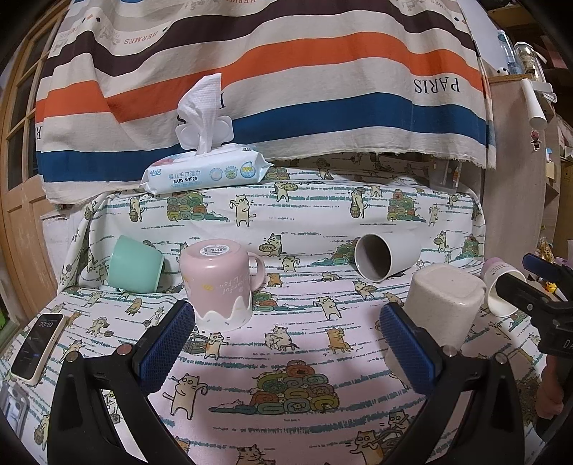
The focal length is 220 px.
Depth comparison of the mint cup near (x=134, y=265) and the cat-print desk near (x=287, y=411): the farther is the mint cup.
In the depth comparison of the pink mug near (x=220, y=283) and the baby wipes pack near (x=206, y=174), the closer one is the pink mug.
For point (x=201, y=302) versus point (x=366, y=236), the deeper object is point (x=366, y=236).
distance from point (x=373, y=111) to the baby wipes pack near (x=206, y=174) is roughly thirty centimetres
The z-distance from the camera to point (x=373, y=111) is thirty-one centimetres.
The distance from the camera to point (x=337, y=74) is thirty-two centimetres.
Point (x=329, y=113) is at a depth of thirty-six centimetres.
From the mint cup near (x=134, y=265) to point (x=255, y=190) it is twenty-three centimetres.
